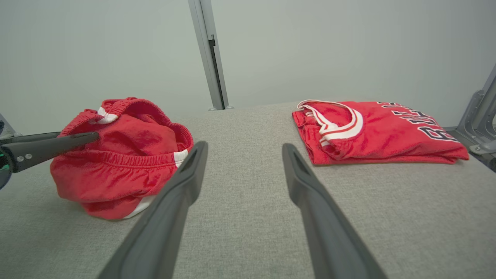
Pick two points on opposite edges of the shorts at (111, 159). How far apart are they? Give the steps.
True span: about 15.0 cm
Edges: (79, 203), (154, 104)
Apparent span = sqrt((154 - 79)^2 + (203 - 104)^2) = 124 px
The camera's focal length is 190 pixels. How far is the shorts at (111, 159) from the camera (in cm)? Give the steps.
Depth = focal length * true span / apparent span = 190 * 15.0 / 124 = 23.0 cm
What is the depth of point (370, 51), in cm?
62.9
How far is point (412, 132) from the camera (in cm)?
25.1
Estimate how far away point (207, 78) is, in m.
0.693
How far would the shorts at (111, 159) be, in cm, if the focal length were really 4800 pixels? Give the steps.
Depth = focal length * true span / apparent span = 4800 * 15.0 / 124 = 580.6 cm
